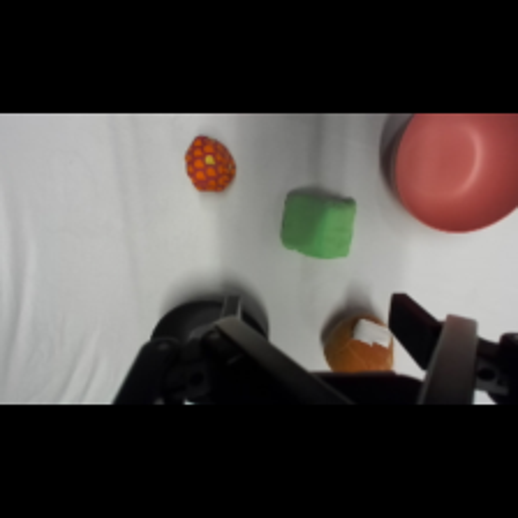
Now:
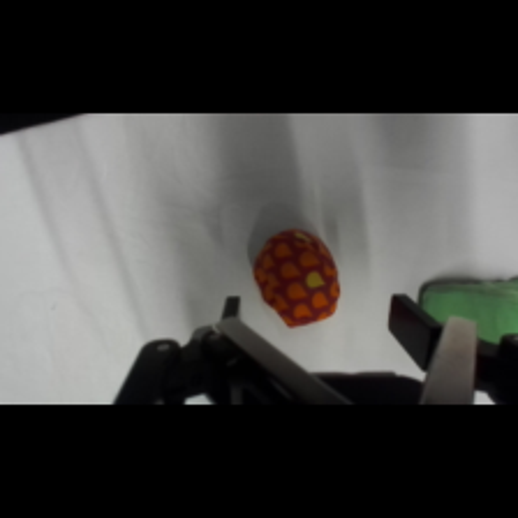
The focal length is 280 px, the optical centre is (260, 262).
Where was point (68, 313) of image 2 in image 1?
[79, 167]
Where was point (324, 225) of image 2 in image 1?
[234, 143]
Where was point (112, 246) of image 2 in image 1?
[110, 131]
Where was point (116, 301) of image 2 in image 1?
[108, 166]
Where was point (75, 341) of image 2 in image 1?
[80, 186]
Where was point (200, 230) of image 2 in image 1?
[162, 131]
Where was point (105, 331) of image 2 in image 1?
[98, 184]
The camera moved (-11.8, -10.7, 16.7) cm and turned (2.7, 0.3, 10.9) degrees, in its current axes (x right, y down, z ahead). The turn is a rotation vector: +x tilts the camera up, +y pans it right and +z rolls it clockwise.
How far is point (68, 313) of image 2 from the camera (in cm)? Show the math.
Same point in image 1: (79, 167)
Lens distortion: small
Corrected for the turn = (79, 167) rotated by (-2.7, -0.3, -10.9) degrees = (66, 217)
Disparity in y = 217 - 313 = -96 px
Pixels from centre = 217 - 262 = -45 px
Depth = (focal length · move down - pixels from centre · move ahead) / disparity = (280 · (-10.7) - (-45) · 16.7) / (-96) = (-2996 - (-751.5)) / (-96) = -2244.5 / (-96) = 23.4 cm
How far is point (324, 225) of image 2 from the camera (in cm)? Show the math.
Same point in image 1: (234, 143)
Lens distortion: small
Corrected for the turn = (234, 143) rotated by (-2.7, -0.3, -10.9) degrees = (213, 165)
Disparity in x = 213 - 324 = -111 px
Pixels from centre = 213 - 260 = -47 px
Depth = (focal length · move right - pixels from centre · move ahead) / disparity = (280 · (-11.8) - (-47) · 16.7) / (-111) = (-3304 - (-784.9)) / (-111) = -2519.1 / (-111) = 22.7 cm
